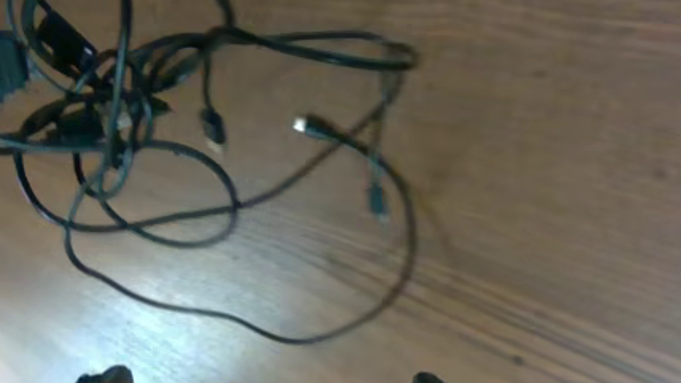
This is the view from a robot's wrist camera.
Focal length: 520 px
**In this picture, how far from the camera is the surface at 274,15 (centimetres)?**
35.5

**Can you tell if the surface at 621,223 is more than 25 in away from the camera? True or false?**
False.

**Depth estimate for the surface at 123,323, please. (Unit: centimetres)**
44.5

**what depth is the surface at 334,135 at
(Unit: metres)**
0.338

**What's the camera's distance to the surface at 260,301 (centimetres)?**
37.3

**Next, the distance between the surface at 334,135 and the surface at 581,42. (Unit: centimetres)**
14.4

